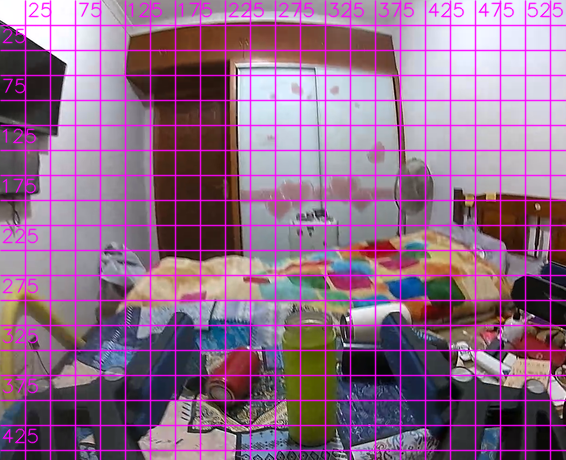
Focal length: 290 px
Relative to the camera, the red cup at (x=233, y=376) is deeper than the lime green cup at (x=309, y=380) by 0.11 m.
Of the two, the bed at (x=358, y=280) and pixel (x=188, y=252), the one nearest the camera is the bed at (x=358, y=280).
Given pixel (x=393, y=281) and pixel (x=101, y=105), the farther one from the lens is pixel (x=101, y=105).
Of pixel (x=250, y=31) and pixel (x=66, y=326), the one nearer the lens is pixel (x=66, y=326).
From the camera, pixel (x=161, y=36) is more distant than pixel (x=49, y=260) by 0.90 m.
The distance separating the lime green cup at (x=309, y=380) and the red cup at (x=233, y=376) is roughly 0.16 m.
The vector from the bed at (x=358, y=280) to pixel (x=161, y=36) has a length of 2.65 m.
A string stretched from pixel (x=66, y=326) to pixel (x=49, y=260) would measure 0.38 m.
